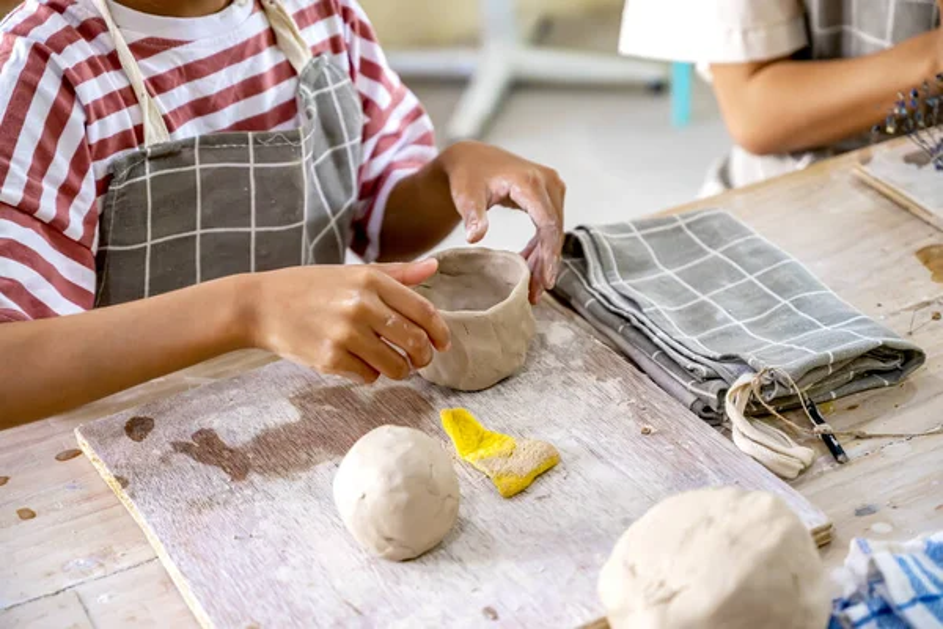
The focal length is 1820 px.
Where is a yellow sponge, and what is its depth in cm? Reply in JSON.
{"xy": [499, 452], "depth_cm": 102.5}
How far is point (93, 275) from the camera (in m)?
1.179
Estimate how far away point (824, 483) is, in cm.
101.4
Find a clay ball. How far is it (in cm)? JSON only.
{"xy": [396, 492], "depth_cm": 96.5}
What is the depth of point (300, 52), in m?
1.266
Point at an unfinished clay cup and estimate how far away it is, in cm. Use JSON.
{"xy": [480, 316], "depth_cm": 107.0}
